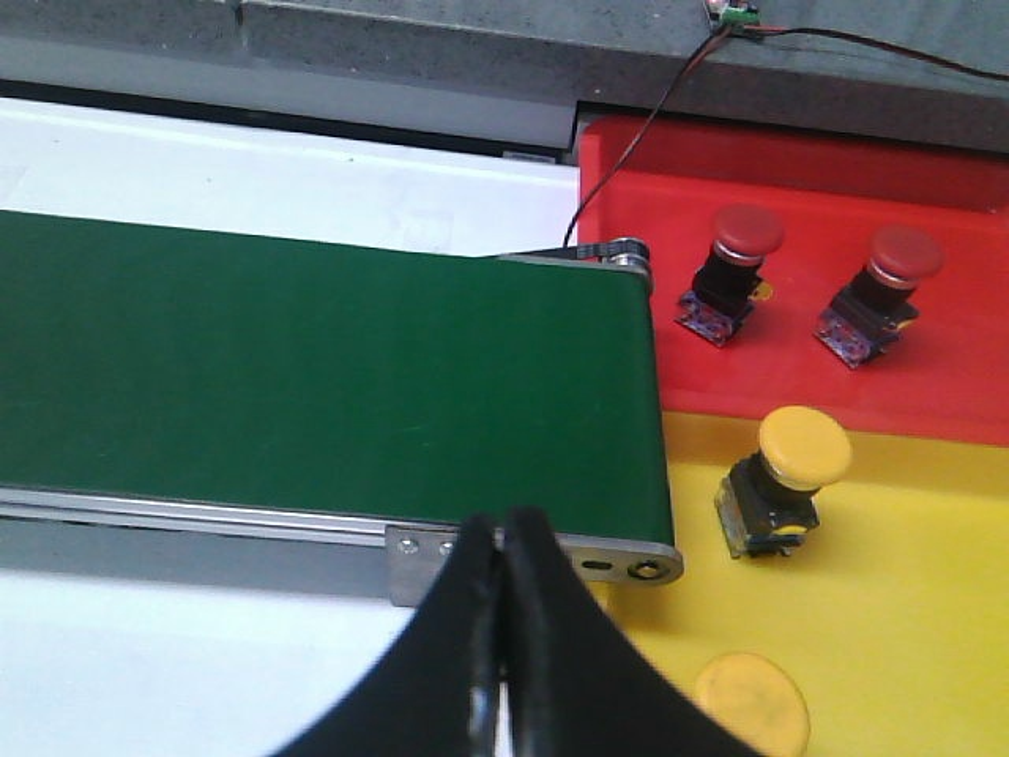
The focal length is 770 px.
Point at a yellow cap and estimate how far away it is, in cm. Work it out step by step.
Location: (804, 445)
Opposite edges: (785, 407), (824, 484)
Size in the image = √((824 - 785)² + (484 - 407)²) = 86 px
Real size ≈ 3.6 cm
Depth = focal length × real size / size in the image = 770 × 3.6 / 86 = 32.2 cm
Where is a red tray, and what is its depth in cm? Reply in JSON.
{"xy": [836, 188], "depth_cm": 55.2}
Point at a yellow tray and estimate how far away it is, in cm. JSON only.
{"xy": [885, 615], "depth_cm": 35.2}
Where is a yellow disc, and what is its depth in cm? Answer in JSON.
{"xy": [744, 693], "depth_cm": 25.4}
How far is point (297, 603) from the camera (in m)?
0.339
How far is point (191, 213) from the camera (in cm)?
49.7
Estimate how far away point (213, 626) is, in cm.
33.0
